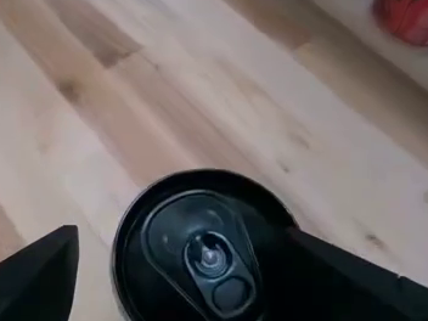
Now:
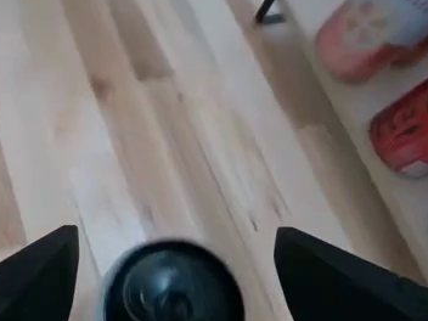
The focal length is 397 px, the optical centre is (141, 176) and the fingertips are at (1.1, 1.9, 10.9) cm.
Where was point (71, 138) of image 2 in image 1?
[56, 149]
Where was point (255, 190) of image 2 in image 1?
[272, 130]
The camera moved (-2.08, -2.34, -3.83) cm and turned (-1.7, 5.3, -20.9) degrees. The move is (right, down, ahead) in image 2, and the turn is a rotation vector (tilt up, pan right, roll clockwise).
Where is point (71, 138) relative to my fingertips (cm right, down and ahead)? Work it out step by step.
In image 1: (56, 149)
Lens distortion: small
Corrected for the turn = (56, 149) rotated by (1.7, -5.3, 20.9) degrees = (35, 101)
Disparity in y = 101 - 138 = -37 px
Pixels from centre = 101 - 176 = -75 px
Depth = (focal length * move down - pixels from centre * move ahead) / disparity = (397 * (-2.34) - (-75) * (-3.83)) / (-37) = (-928.98 - 287.25) / (-37) = -1216.23 / (-37) = 32.9 cm
Right of the camera = (x - centre x) * depth / focal length = (71 - 141) * 32.9 / 397 = -5.8 cm
Down from the camera = (y - centre y) * depth / focal length = (138 - 176) * 32.9 / 397 = -3.1 cm
Offset = (right, down, depth) - fingertips = (-5.8, -3.1, 32.9) - (1.1, 1.9, 10.9) = (-6.9, -5.0, 22.0) cm
Would closing now pinch that exact spot? no
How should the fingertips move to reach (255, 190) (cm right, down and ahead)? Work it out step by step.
In image 1: (272, 130)
Lens distortion: small
Corrected for the turn = (272, 130) rotated by (1.7, -5.3, 20.9) degrees = (243, 162)
Disparity in y = 162 - 190 = -28 px
Pixels from centre = 162 - 176 = -14 px
Depth = (focal length * move down - pixels from centre * move ahead) / disparity = (397 * (-2.34) - (-14) * (-3.83)) / (-28) = (-928.98 - 53.62) / (-28) = -982.6 / (-28) = 35.1 cm
Right of the camera = (x - centre x) * depth / focal length = (255 - 141) * 35.1 / 397 = 10.1 cm
Down from the camera = (y - centre y) * depth / focal length = (190 - 176) * 35.1 / 397 = 1.2 cm
Offset = (right, down, depth) - fingertips = (10.1, 1.2, 35.1) - (1.1, 1.9, 10.9) = (9.0, -0.7, 24.2) cm
Would closing now pinch that exact spot? no
